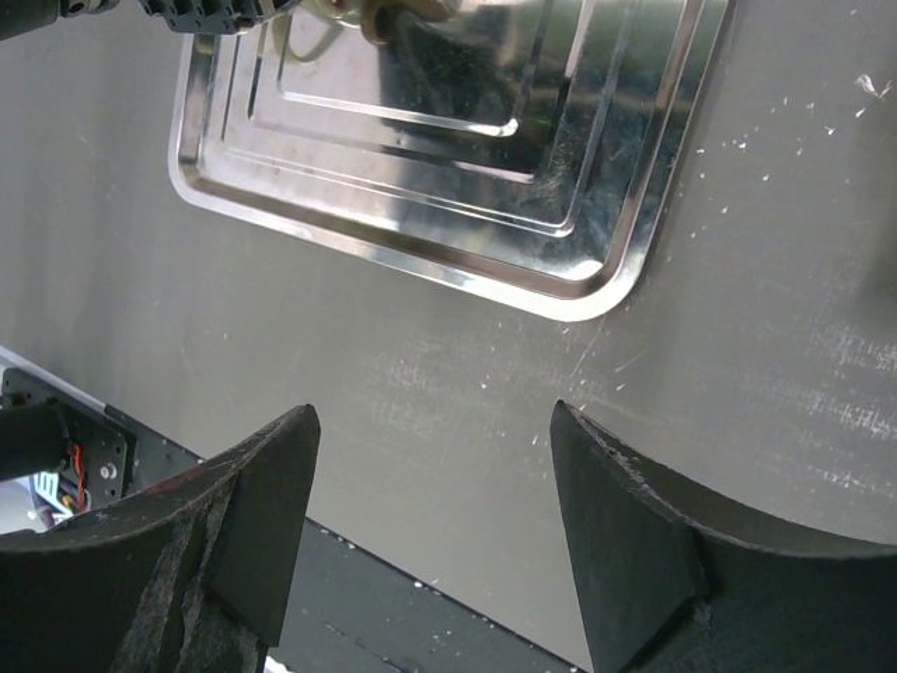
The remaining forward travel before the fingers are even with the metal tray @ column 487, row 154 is eight inches.
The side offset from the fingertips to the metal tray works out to one inch right.
